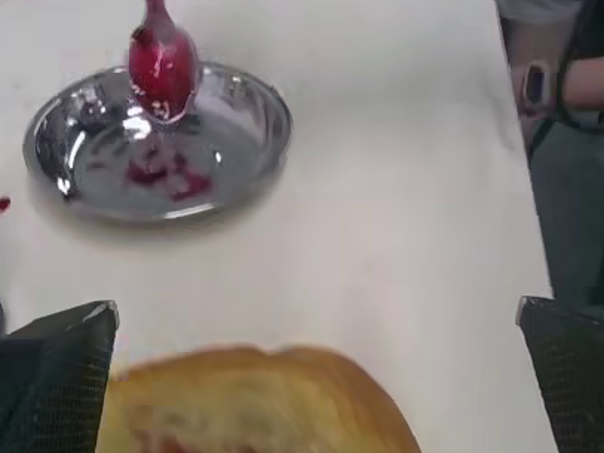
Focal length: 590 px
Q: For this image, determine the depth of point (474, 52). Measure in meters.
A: Approximately 0.433 m.
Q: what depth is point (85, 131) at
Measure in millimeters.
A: Approximately 335 mm.
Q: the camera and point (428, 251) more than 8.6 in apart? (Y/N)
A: Y.
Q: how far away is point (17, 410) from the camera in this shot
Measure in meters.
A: Approximately 0.061 m.
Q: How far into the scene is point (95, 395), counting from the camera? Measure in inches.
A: Approximately 3.4 in.
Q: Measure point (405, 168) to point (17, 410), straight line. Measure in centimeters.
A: Approximately 28.9 cm.
